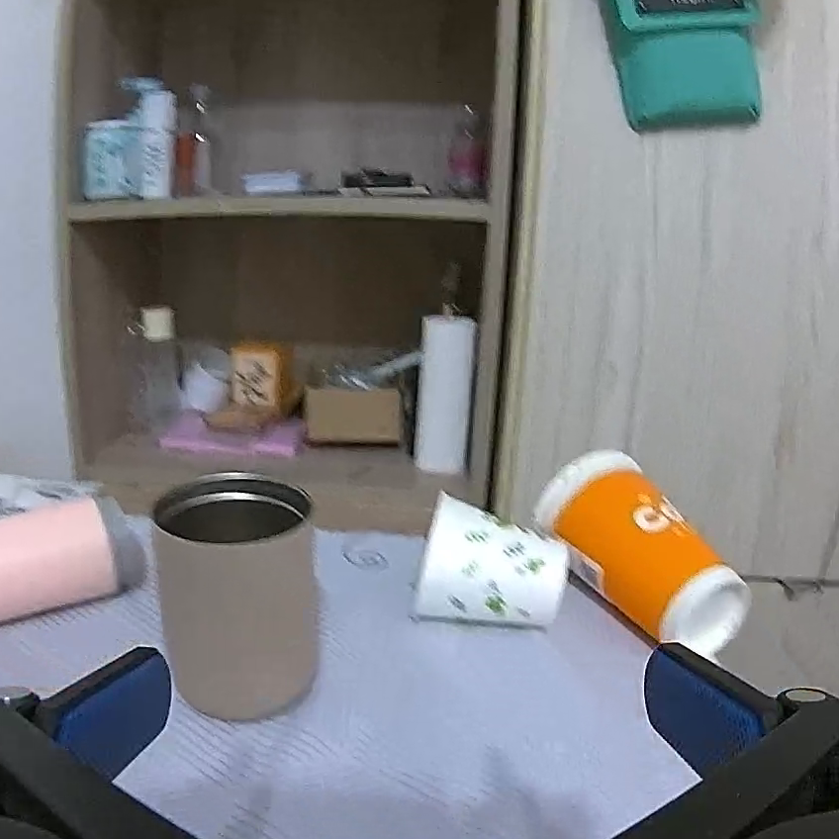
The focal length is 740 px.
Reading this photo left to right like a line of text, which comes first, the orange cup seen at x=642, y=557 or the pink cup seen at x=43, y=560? The pink cup.
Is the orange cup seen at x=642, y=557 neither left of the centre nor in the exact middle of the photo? Yes.
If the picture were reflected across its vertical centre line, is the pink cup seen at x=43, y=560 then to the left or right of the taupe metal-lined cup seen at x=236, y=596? Right.
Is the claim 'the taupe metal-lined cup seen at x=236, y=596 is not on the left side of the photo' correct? No.
